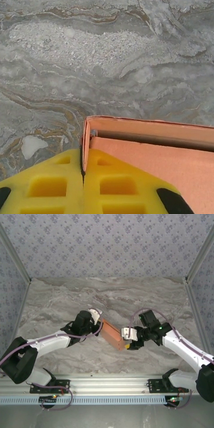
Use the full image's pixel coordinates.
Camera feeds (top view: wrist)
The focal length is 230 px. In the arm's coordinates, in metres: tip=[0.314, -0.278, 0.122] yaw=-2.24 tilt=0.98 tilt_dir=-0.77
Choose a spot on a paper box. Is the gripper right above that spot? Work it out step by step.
Paper box: pixel (184, 175)
Spot straight below the gripper: (64, 188)
Offset right in the picture ≈ 0.043 m
Offset up in the picture ≈ -0.003 m
Picture right, in the arm's axes = (cos(yaw), sin(yaw)) = (cos(-2.24), sin(-2.24)) = (-0.620, -0.784)
Picture up, in the arm's axes = (-sin(yaw), cos(yaw)) = (0.784, -0.620)
Move = offset right * picture right + offset up * picture up = 0.043 * (-0.620, -0.784) + (-0.003) * (0.784, -0.620) = (-0.029, -0.032) m
Target = tip + move = (0.314, -0.278) + (-0.029, -0.032) = (0.285, -0.310) m
Distance to move = sqrt((-0.029)^2 + (-0.032)^2) = 0.043 m
Lined up (within 0.02 m)? 0.043 >= 0.02, so no
